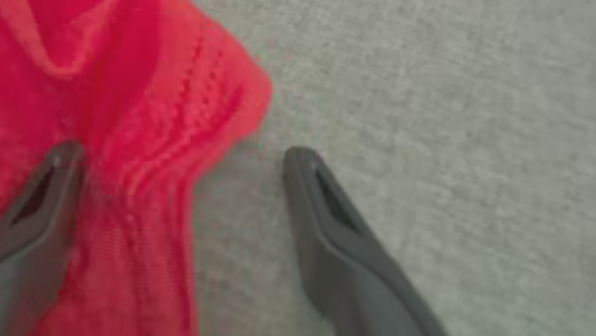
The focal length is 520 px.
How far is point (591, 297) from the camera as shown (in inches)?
4.18

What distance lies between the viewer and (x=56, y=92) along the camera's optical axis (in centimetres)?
9.0

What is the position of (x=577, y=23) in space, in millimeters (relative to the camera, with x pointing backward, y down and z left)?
(-140, -36, -68)

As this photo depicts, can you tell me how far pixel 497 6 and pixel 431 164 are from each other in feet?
0.171

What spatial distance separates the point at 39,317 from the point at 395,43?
95 millimetres

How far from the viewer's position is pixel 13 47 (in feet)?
0.281

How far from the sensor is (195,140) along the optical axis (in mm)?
95

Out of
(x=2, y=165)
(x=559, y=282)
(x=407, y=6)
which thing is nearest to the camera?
(x=2, y=165)

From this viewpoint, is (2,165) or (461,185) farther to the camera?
(461,185)

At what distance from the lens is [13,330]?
2.58 inches

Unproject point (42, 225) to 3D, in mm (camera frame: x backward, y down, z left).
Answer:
(-76, 9, 40)

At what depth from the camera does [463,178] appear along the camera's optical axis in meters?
0.111

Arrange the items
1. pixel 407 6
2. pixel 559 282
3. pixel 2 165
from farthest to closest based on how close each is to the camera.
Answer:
pixel 407 6
pixel 559 282
pixel 2 165

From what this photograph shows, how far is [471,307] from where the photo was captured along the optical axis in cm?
10.0

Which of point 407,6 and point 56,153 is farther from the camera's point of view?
point 407,6

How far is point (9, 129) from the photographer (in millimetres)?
87

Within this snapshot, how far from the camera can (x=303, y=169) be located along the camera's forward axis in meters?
0.096

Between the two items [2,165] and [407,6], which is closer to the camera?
[2,165]

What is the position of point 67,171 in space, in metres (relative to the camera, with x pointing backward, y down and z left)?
(-0.086, 0.001, 0.041)

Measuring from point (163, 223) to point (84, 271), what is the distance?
16 millimetres

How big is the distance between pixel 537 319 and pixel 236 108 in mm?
66
